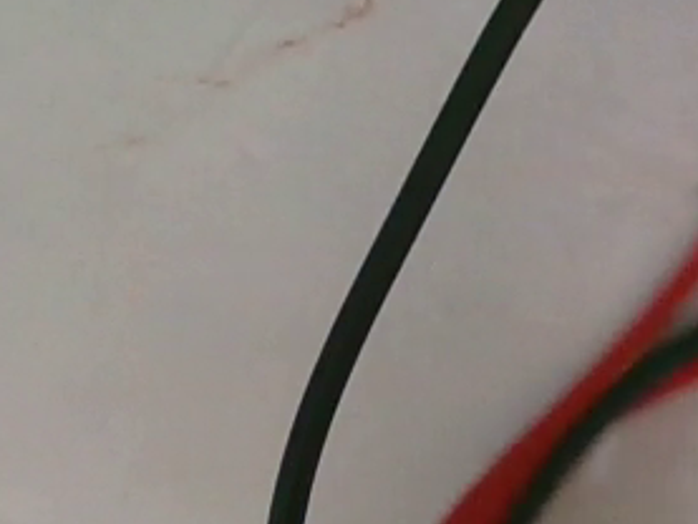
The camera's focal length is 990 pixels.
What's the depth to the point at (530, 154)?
4.5 inches
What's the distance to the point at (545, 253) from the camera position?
4.6 inches
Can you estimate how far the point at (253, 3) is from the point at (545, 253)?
1.7 inches
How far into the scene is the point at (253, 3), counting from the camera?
4.5 inches
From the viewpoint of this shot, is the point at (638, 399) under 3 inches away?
no
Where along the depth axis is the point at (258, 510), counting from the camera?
4.8 inches
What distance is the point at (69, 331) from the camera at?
4.7 inches
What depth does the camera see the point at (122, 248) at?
4.7 inches
